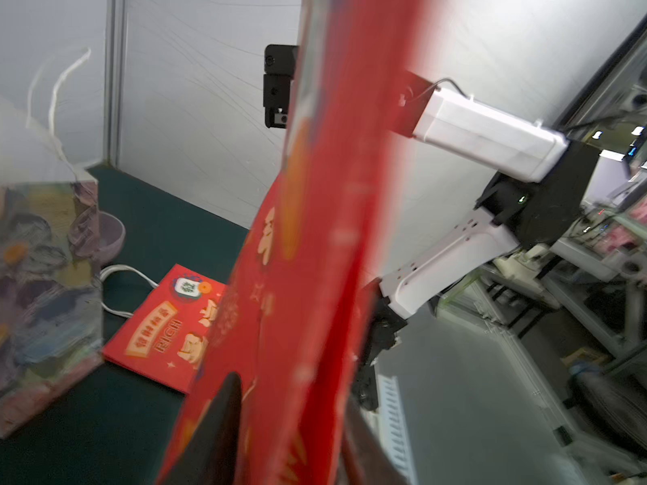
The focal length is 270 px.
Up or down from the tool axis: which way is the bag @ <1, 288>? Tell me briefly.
The gripper should go down.
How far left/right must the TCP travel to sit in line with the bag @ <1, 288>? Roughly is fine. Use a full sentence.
With respect to the gripper tips, the lateral displacement of the bag @ <1, 288> is 22 centimeters to the left.
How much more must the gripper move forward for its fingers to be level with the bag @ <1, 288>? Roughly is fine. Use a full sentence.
Depth-wise, along the approach, the bag @ <1, 288> lies in front of the fingers by 11 centimeters.
